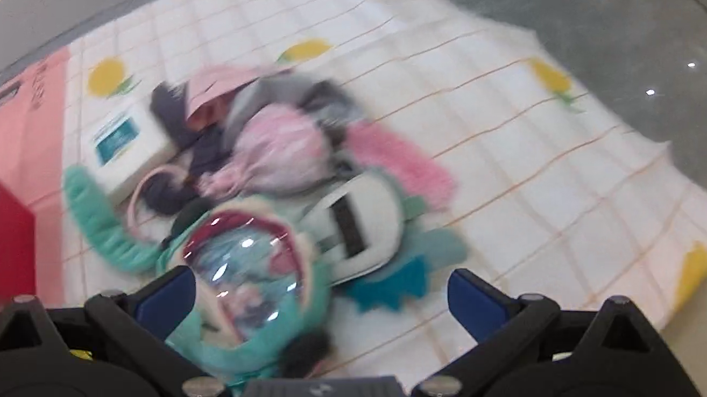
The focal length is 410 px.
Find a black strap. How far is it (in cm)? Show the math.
Pixel: (352, 229)
Edge pixels: (338, 198), (358, 254)
Size in pixels = sqrt((358 - 338)^2 + (254 - 198)^2) = 59 px
Actual size: about 3.3 cm
Depth = focal length * actual size / size in pixels = 410 * 3.3 / 59 = 22.9 cm
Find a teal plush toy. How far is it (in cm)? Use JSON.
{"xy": [244, 287], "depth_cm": 20.5}
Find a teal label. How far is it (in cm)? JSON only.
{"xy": [125, 142], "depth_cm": 27.8}
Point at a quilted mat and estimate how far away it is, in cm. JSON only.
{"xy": [437, 66], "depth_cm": 31.0}
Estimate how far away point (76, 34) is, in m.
1.300
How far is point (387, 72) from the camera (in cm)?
31.2
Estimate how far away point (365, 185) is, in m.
0.215
